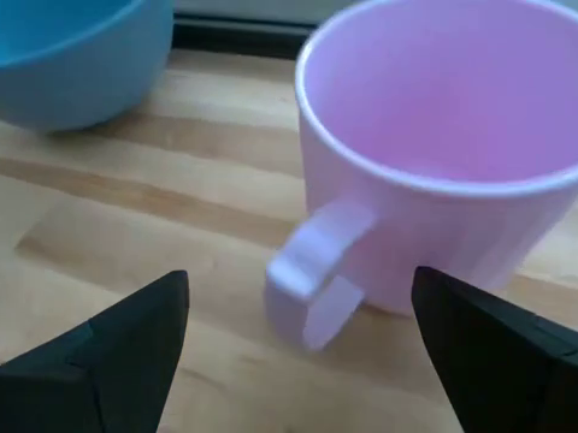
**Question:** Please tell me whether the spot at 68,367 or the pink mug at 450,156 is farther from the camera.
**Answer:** I think the pink mug at 450,156.

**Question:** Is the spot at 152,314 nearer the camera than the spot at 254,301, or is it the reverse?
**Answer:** That would be the spot at 152,314.

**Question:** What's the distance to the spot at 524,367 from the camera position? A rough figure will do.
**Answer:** Its depth is about 3 inches.

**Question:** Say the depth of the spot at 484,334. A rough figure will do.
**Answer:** 3 inches from the camera.

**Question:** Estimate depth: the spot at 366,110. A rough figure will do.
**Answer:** Somewhere near 6 inches.

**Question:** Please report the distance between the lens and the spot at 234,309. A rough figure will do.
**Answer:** Somewhere near 7 inches.

